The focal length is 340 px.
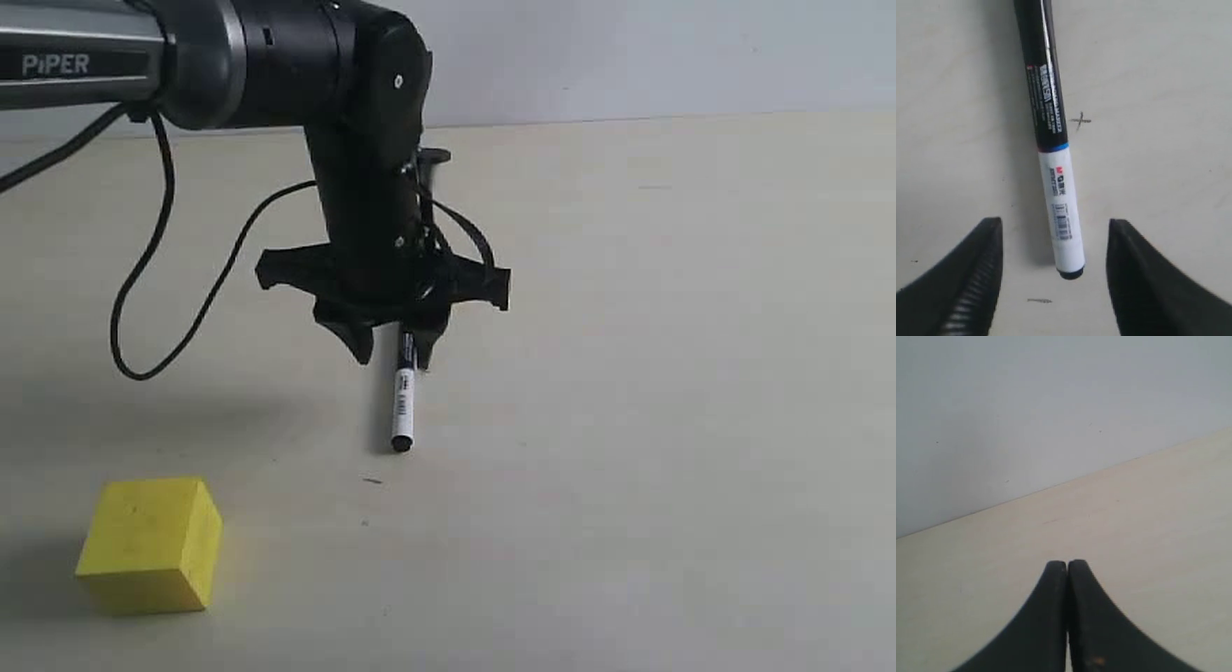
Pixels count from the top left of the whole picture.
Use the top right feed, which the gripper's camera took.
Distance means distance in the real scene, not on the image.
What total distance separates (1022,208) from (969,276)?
98 mm

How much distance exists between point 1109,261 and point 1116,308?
0.015 m

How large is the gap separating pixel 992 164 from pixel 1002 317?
9.2 cm

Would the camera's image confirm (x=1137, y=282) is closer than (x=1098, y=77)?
Yes

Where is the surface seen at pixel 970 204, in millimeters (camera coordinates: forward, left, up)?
(178, 48, -19)

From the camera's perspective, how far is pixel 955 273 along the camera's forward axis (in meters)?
0.081

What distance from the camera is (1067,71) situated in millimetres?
158

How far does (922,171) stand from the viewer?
170mm

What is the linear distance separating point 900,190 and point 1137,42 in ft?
0.445

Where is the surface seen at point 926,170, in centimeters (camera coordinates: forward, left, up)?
(17.0, 6.8, -0.1)

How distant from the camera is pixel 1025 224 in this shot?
0.599 ft

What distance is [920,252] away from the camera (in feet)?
0.608

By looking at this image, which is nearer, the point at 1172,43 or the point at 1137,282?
the point at 1137,282

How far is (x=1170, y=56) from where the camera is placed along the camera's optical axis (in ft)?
0.519

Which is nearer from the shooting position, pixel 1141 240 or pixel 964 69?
pixel 1141 240

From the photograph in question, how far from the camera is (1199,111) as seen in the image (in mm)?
167

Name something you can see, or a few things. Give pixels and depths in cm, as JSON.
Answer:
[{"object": "tabletop", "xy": [1080, 120], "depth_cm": 16.5}, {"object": "marker", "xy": [1053, 161], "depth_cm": 15.4}]

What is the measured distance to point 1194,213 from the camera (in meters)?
0.185
